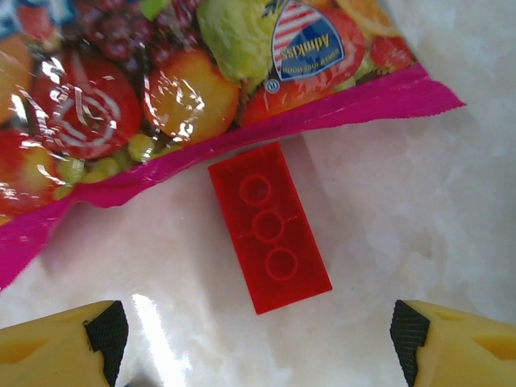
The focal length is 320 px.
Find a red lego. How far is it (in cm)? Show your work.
Location: (282, 265)
Opposite edges: (243, 154), (294, 302)
Span in the image = √((294 - 243)² + (302 - 154)²) = 157 px
Physical span ≈ 6.3 cm
Depth = focal length · physical span / span in the image = 320 · 6.3 / 157 = 12.8 cm
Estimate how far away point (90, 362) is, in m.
0.075
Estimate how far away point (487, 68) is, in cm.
15.0
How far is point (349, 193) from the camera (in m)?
0.149
